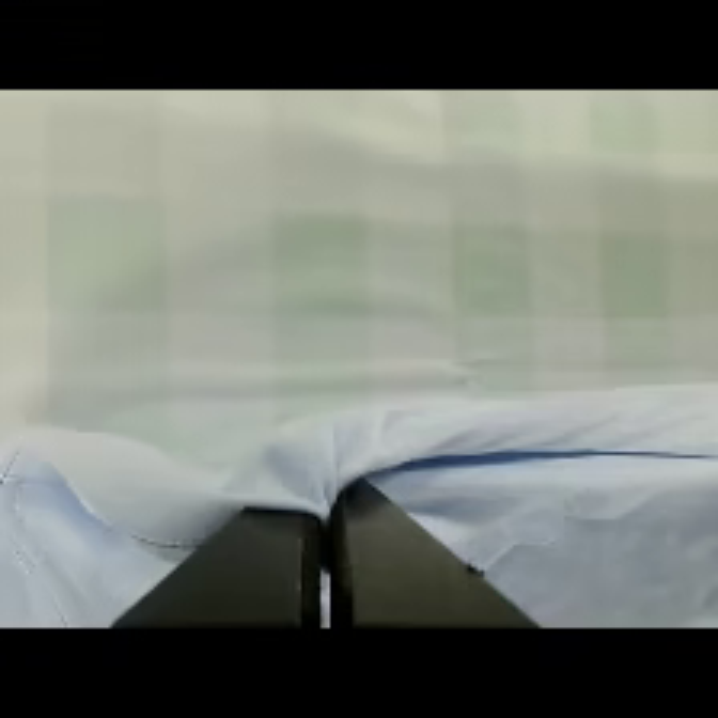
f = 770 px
The surface at (501, 142) sits 0.327 meters from the camera.
The surface at (24, 415) sits 0.247 meters from the camera.
The surface at (177, 158) sits 0.271 meters from the camera.
The surface at (546, 264) sits 0.333 meters from the camera.
The surface at (258, 181) sits 0.282 meters from the camera.
The surface at (306, 181) sits 0.290 meters from the camera.
